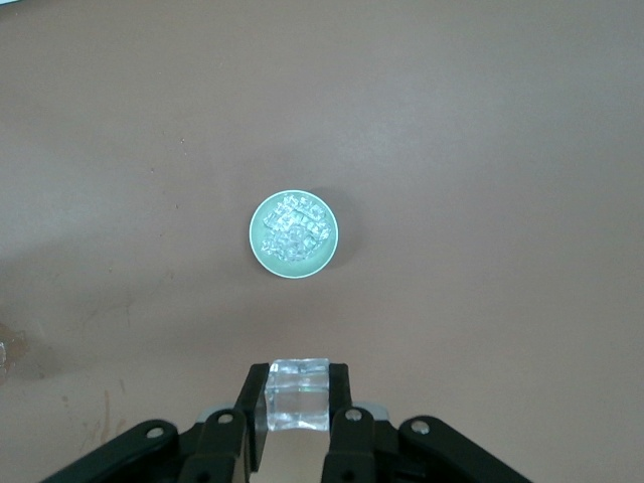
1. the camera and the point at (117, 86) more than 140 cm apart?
nope
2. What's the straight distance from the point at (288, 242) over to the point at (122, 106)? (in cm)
approx. 34.0 cm
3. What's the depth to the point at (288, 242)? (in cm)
approx. 61.4 cm
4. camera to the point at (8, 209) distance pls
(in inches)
approx. 25.1 in
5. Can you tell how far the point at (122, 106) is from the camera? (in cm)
approx. 61.2 cm
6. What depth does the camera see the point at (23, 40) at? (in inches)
approx. 23.6 in
